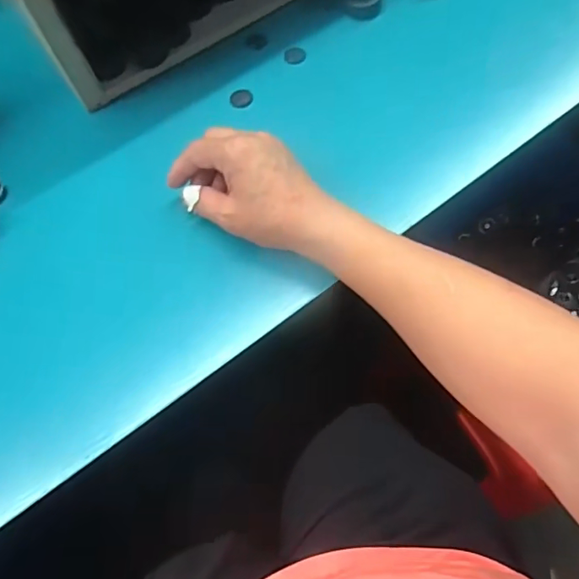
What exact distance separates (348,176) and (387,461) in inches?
10.81

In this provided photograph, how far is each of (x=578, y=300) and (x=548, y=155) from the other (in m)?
0.187

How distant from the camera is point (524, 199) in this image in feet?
2.157

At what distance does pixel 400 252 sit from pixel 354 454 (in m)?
0.221

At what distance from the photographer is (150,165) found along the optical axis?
1.534 ft

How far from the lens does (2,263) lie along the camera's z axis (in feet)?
1.345

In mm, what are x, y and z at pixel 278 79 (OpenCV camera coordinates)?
(-10, -206, 491)

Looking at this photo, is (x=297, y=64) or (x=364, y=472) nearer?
(x=364, y=472)

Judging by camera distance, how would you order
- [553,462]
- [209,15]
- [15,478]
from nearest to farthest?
[553,462], [15,478], [209,15]

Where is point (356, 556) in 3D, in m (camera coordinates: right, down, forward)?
(0.056, 0.222, 0.403)

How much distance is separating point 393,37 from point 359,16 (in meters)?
0.041

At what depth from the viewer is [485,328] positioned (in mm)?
277

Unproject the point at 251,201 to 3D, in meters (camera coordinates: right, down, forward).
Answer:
(-0.026, -0.062, 0.347)

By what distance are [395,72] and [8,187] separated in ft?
1.248

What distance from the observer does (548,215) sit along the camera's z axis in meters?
0.667

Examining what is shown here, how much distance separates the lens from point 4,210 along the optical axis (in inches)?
16.60

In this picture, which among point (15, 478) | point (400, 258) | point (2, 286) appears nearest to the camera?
point (400, 258)

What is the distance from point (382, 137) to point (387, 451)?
303 millimetres

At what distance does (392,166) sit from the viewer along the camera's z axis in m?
0.496

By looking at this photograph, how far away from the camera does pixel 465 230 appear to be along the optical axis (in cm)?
66.4

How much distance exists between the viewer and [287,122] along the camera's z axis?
487 millimetres

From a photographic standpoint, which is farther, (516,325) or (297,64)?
(297,64)

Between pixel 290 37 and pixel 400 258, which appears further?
pixel 290 37
